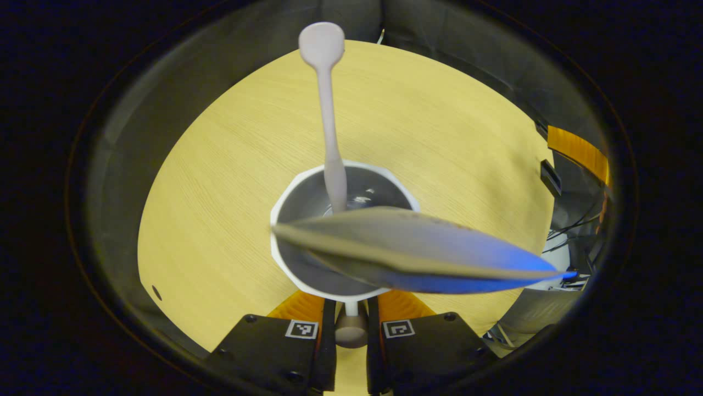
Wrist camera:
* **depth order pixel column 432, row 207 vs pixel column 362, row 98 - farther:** pixel column 362, row 98
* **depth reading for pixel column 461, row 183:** 23.4cm
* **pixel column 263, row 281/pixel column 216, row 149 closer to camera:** pixel column 263, row 281
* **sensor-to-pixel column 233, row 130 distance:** 24.1cm
